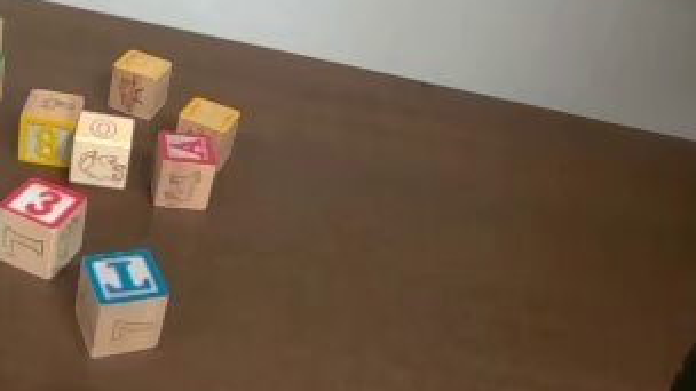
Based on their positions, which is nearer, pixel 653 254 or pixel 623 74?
pixel 653 254

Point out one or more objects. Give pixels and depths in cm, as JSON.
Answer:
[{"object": "red-topped cube", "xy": [188, 152], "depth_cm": 39.5}]

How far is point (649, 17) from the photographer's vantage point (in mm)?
643

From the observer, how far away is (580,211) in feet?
1.772

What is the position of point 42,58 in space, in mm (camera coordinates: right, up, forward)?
(-215, 96, 493)

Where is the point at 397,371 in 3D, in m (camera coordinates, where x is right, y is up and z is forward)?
(0.021, -0.081, 0.357)

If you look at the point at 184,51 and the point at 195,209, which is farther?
the point at 184,51

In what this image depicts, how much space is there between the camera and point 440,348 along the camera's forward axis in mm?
378

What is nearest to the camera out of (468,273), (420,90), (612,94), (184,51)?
(468,273)

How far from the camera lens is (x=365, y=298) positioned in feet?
1.283

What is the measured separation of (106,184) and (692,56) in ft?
1.700

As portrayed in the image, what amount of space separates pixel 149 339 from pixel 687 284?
1.144 feet

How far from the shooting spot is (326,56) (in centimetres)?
62.6

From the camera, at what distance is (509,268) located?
1.488ft

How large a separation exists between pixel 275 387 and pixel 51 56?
1.014 feet

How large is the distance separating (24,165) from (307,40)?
0.292 metres

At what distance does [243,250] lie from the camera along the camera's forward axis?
0.393 m

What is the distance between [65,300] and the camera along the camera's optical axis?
1.059 feet
